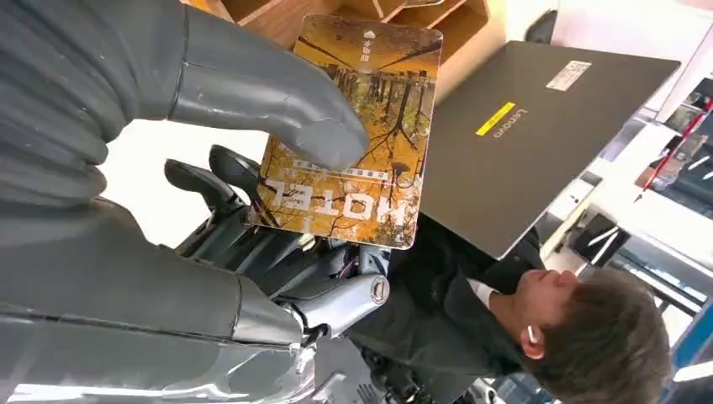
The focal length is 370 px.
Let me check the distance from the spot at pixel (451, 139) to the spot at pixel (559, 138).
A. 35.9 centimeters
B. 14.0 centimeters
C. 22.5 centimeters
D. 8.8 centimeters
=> B.
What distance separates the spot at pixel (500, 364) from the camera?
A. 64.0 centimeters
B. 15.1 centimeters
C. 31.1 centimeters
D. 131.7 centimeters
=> A.
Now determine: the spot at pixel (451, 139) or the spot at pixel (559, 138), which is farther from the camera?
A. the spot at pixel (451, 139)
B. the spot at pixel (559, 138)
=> A.
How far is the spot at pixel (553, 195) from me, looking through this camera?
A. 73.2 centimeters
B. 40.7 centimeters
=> B.
